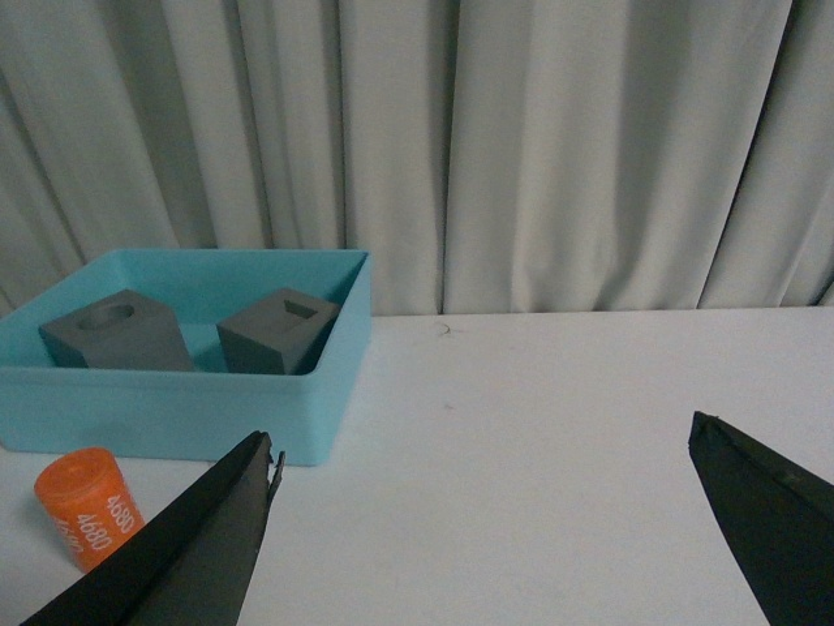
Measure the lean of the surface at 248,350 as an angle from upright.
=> approximately 2 deg
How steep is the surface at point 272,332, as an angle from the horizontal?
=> approximately 3 deg
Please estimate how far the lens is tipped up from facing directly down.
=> approximately 59 deg
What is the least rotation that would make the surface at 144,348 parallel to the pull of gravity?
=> approximately 4 deg
